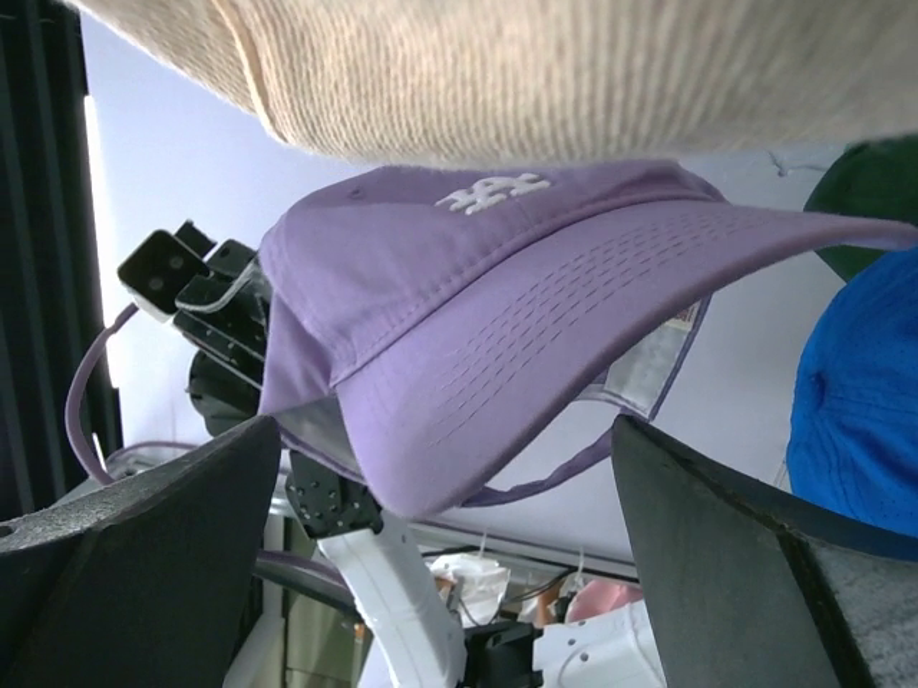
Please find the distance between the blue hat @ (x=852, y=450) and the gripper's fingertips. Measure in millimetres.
159 mm.
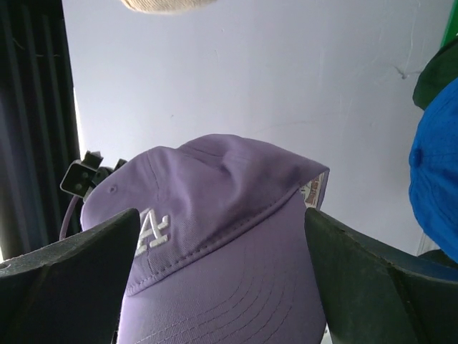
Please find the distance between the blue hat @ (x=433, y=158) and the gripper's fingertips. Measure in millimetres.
165 mm.
